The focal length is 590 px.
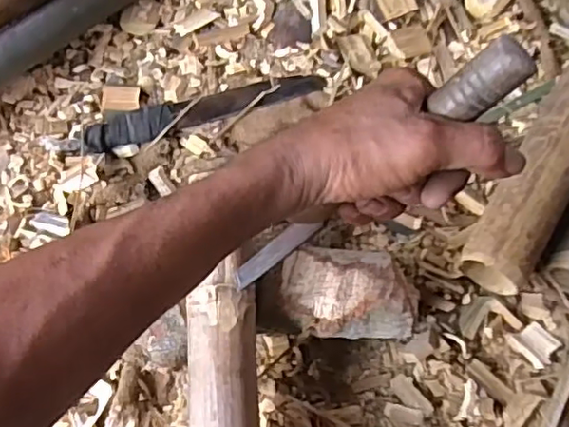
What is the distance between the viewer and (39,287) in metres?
0.242

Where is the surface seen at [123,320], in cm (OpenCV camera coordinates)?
(-7.3, 4.8, 26.2)

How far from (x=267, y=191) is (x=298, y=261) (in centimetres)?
21.5

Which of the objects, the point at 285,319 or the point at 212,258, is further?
the point at 285,319

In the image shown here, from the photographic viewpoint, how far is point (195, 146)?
59.3 cm

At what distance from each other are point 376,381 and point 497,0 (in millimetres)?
430

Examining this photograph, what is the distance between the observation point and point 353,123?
0.317 m

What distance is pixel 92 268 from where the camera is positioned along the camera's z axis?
0.254 meters

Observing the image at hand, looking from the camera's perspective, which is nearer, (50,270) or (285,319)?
(50,270)

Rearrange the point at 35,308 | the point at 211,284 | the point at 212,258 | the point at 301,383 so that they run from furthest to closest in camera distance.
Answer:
the point at 301,383 → the point at 211,284 → the point at 212,258 → the point at 35,308

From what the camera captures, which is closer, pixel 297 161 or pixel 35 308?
pixel 35 308

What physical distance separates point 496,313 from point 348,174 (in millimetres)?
324

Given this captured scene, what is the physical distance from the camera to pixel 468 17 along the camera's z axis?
2.239ft

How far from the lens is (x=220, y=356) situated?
442 mm

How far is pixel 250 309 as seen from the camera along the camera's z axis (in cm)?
46.2

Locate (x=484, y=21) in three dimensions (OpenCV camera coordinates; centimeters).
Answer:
(21.1, -20.8, 68.3)

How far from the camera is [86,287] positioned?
0.249 meters

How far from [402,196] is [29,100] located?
1.352 ft

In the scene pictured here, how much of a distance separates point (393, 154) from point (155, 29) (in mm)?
410

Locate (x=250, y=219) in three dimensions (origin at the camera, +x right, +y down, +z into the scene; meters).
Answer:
(-0.018, 0.003, 0.305)

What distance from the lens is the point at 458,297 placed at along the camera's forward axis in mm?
572

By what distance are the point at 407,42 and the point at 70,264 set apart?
0.497m

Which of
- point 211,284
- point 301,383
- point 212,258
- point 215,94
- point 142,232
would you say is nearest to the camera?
point 142,232
